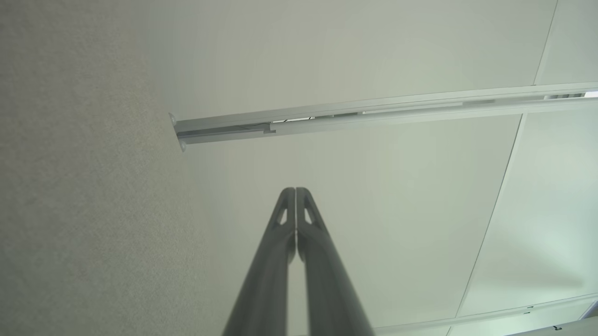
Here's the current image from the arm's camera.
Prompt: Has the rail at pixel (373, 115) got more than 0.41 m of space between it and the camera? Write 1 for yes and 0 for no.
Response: 1

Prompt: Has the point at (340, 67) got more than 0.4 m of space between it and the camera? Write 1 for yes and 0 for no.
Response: 1

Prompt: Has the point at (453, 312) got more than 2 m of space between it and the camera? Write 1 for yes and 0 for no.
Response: 0

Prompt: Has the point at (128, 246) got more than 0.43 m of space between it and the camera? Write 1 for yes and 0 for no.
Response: 0

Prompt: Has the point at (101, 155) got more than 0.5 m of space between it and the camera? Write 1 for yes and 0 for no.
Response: 0

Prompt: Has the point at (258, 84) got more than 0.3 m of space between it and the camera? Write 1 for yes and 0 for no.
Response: 1

